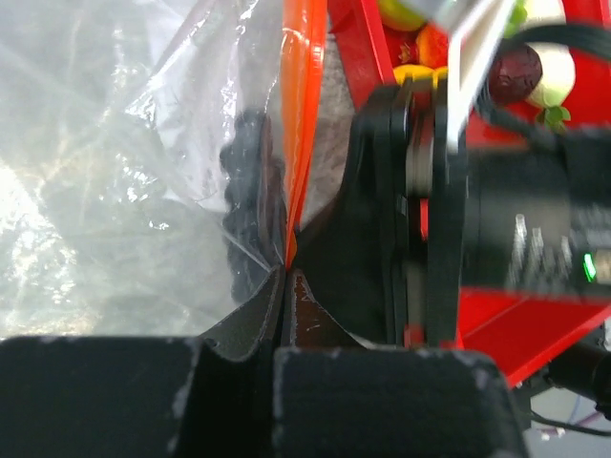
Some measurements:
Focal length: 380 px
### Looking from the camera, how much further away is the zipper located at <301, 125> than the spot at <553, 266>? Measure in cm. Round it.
3

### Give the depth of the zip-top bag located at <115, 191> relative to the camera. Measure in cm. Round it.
29

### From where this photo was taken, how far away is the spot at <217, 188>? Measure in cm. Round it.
31

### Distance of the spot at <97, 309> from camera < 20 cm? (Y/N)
N

